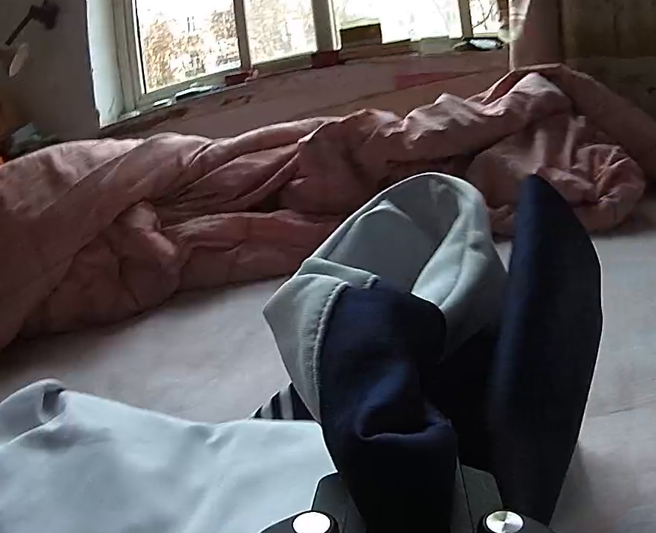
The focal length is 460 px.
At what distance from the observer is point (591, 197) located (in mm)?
643

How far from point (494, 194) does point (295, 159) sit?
0.339 m

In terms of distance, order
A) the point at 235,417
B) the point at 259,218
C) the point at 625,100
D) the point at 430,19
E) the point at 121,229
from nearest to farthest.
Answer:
the point at 235,417
the point at 121,229
the point at 259,218
the point at 625,100
the point at 430,19

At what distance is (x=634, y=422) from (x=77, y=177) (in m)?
0.708

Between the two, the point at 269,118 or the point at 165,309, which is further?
the point at 269,118

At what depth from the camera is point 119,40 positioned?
4.840ft

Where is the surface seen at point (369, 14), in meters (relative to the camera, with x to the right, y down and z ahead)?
(0.102, -0.825, 1.337)

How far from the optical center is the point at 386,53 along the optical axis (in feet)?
4.040

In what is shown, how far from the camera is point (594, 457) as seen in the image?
24.1cm

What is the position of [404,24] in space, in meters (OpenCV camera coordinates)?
(0.215, -0.787, 1.324)

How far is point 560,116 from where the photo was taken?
0.786 m

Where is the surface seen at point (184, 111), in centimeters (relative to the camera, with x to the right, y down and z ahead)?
(-47.0, -49.6, 136.5)

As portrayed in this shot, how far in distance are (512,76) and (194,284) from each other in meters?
0.780

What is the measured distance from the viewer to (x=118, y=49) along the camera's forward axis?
1.485 meters

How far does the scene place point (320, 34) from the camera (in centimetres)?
137.8

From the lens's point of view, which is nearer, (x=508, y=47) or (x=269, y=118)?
(x=508, y=47)

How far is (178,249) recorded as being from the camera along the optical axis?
0.648 meters

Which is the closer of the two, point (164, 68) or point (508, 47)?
point (508, 47)

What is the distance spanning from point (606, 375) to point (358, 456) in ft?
1.109

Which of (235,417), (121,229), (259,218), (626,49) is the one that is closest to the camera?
(235,417)

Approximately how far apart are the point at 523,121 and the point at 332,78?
67.1cm

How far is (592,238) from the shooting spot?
0.619 m

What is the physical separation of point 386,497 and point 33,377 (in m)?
0.583
